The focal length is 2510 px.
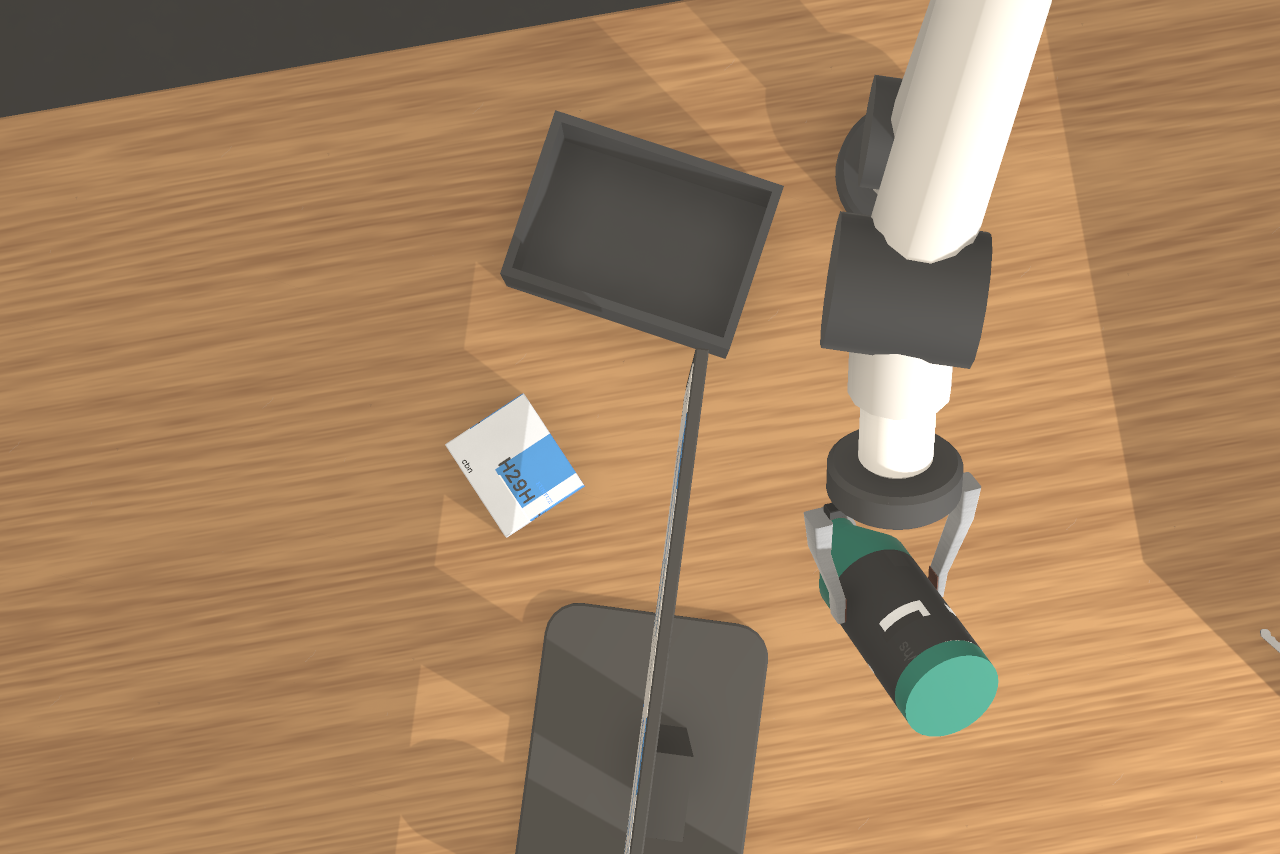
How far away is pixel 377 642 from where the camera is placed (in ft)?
6.25

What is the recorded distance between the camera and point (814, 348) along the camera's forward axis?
191.4cm

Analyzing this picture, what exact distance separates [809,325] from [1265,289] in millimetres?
349

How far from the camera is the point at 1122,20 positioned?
1926 mm

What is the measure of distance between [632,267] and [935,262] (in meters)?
0.54

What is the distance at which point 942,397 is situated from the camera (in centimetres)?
146.1

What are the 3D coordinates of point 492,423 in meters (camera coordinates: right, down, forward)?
(-0.111, -0.003, 1.885)

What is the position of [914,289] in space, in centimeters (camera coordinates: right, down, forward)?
(15.3, -7.7, 140.1)

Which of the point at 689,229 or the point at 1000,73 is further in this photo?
the point at 689,229

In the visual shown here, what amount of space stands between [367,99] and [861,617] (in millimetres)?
631

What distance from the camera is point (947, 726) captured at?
152.0 cm

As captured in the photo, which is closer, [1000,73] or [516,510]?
[1000,73]

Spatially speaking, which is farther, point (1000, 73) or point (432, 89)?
point (432, 89)

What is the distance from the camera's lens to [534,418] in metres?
1.89

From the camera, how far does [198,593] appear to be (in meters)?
1.91

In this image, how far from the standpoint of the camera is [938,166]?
1.39 metres

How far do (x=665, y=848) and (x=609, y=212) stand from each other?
483 mm
